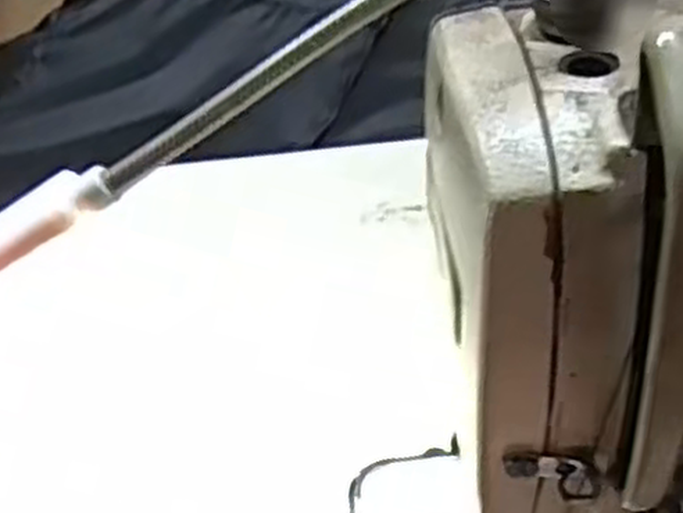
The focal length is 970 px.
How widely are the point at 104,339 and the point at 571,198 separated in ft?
1.55

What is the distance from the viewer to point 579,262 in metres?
0.18

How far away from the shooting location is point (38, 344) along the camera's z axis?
0.58m

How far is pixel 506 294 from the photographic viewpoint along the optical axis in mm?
184

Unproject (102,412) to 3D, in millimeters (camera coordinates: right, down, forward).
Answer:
(-141, 95, 578)

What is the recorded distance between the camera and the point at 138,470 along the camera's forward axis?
1.869 ft

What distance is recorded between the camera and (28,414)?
556 mm

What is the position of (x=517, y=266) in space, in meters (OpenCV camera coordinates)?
(0.033, 0.003, 0.181)

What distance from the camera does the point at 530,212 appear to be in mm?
177

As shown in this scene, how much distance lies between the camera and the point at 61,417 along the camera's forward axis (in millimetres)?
566

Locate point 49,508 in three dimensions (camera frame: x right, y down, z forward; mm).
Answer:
(-162, 143, 539)

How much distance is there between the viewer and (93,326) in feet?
2.00

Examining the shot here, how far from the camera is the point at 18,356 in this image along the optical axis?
57.0cm
